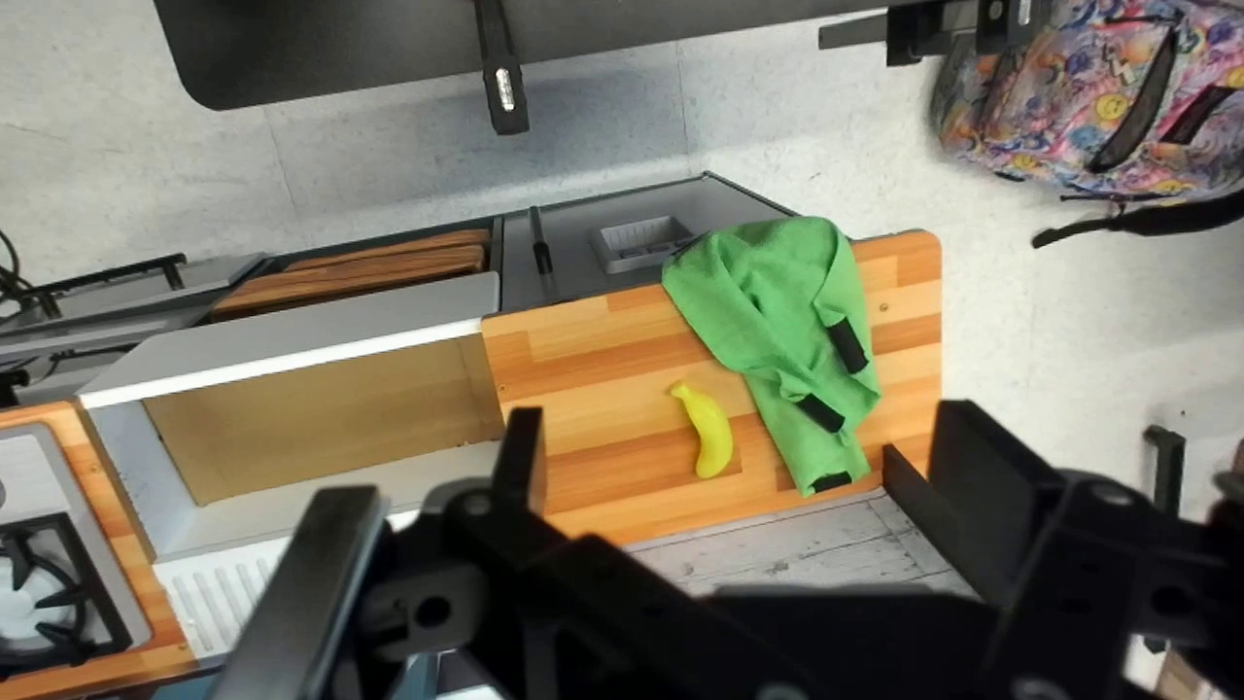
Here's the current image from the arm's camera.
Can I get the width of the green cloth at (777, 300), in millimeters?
about 119 mm
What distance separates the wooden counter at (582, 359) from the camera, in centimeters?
about 59.6 cm
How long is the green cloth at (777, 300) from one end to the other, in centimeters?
about 20.1 cm
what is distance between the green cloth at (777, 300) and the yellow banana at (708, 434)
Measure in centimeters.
about 12.8 cm
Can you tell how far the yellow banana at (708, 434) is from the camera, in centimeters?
about 61.0 cm
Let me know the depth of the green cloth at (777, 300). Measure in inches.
about 22.4 in
